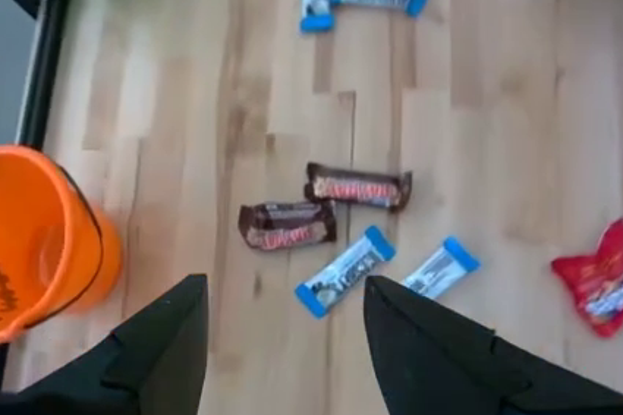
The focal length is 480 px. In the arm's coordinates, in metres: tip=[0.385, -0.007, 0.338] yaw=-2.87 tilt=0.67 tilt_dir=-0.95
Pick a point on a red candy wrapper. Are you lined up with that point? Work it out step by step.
Red candy wrapper: at (619, 280)
Spot straight below the gripper: (355, 332)
Offset right in the image ≈ 0.203 m
Offset up in the image ≈ 0.036 m
Image right, in the arm's axes = (cos(yaw), sin(yaw)) = (cos(-2.87), sin(-2.87)) = (-0.963, -0.268)
Image up, in the arm's axes = (-sin(yaw), cos(yaw)) = (0.268, -0.963)
Move = offset right × image right + offset up × image up = 0.203 × (-0.963, -0.268) + 0.036 × (0.268, -0.963) = (-0.186, -0.089) m
Target = tip + move = (0.385, -0.007) + (-0.186, -0.089) = (0.199, -0.096) m
Length of the move = √((-0.186)² + (-0.089)²) = 0.206 m
Lined up (within 0.02 m)? 0.206 ≥ 0.02, so no
